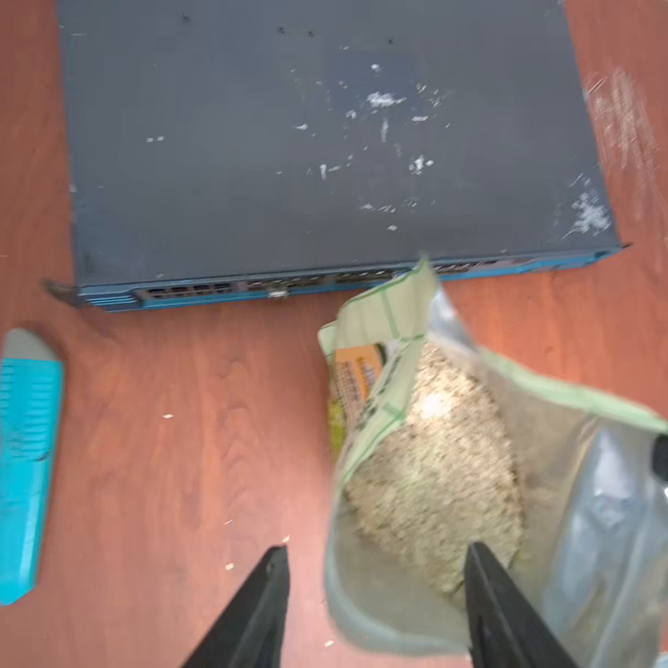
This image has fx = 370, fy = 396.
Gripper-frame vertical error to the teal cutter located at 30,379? 0.041 meters down.
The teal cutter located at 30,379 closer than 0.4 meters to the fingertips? Yep.
